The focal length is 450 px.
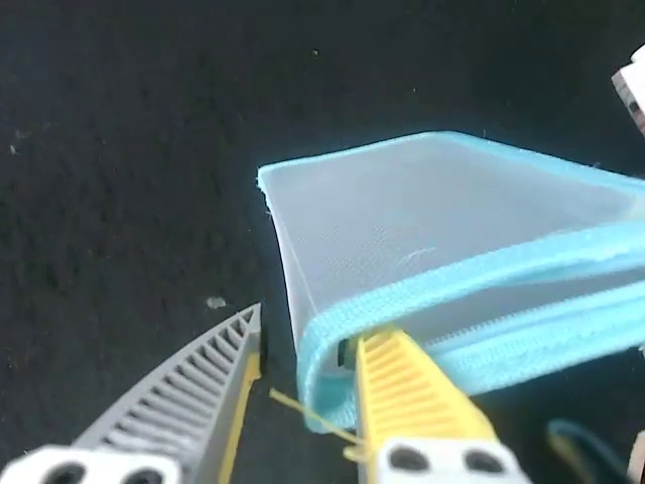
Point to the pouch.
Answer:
(403, 232)

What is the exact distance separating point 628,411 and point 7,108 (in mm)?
549

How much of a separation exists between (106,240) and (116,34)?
192mm

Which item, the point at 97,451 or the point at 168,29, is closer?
the point at 97,451

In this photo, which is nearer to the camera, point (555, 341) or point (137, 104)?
point (555, 341)

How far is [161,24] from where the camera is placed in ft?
1.340

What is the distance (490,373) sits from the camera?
0.422ft

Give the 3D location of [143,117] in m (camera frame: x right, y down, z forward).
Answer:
(-0.153, -0.109, 0.392)

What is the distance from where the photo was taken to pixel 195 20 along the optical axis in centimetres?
40.3

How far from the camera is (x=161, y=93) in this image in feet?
1.292

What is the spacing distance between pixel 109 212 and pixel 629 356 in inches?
15.31

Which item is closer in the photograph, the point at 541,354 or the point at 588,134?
the point at 541,354

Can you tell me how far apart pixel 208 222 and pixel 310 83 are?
13.8cm

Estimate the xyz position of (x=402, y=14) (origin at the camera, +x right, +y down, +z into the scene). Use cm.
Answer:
(6.3, -18.1, 36.1)

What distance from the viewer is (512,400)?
0.286 meters

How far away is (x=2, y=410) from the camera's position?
0.353 metres

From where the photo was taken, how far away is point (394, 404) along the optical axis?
3.92 inches

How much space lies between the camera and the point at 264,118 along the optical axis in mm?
368
